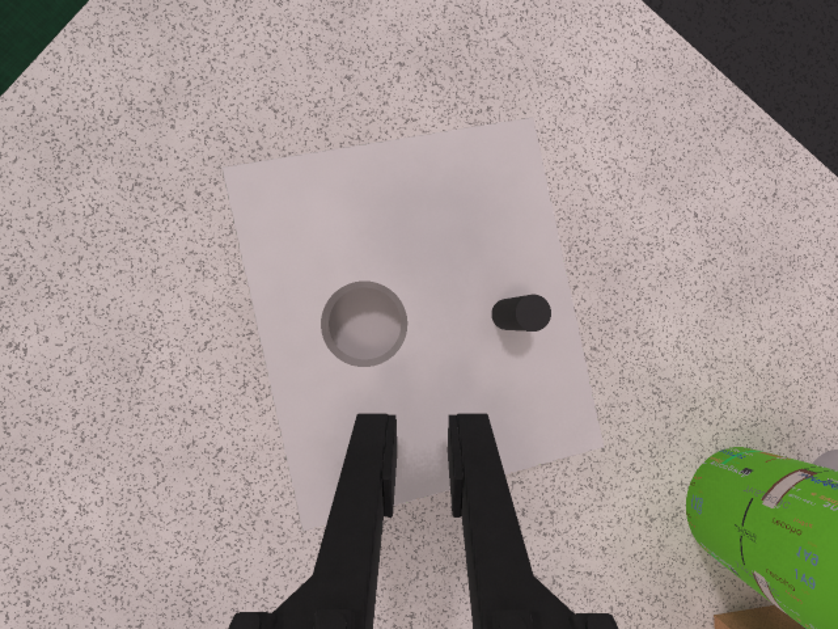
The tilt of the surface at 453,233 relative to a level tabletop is 0°.
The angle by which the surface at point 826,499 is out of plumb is 2°.
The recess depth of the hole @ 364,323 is 0.037 m.
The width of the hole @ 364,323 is 0.039 m.
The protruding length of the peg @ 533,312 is 0.031 m.
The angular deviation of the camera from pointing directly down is 7°.
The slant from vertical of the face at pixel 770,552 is 2°.
